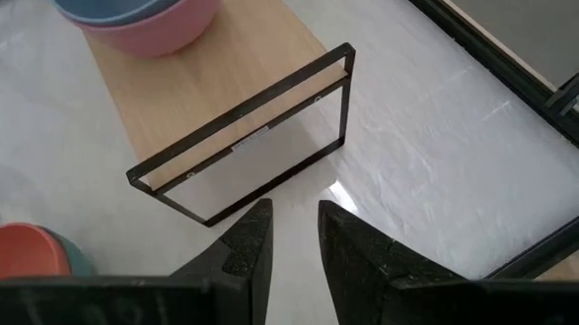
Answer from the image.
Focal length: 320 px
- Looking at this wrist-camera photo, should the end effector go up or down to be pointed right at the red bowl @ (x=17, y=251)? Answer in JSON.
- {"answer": "down"}
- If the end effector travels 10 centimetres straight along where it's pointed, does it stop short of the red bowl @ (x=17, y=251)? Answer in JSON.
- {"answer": true}
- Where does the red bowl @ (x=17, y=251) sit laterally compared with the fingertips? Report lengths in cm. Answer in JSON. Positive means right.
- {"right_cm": -28.7}
